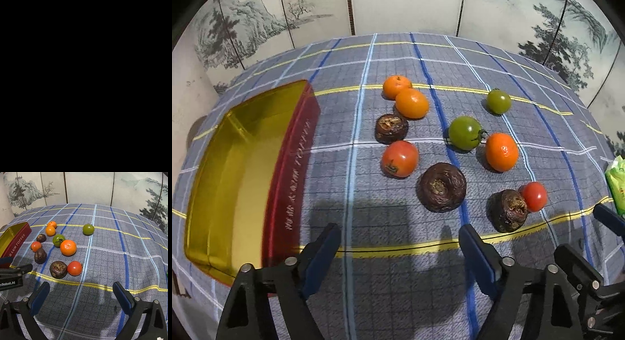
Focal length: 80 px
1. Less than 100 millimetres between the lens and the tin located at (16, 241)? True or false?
False.
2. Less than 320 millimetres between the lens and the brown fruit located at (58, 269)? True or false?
True.
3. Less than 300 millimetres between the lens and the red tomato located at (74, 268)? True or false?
True.
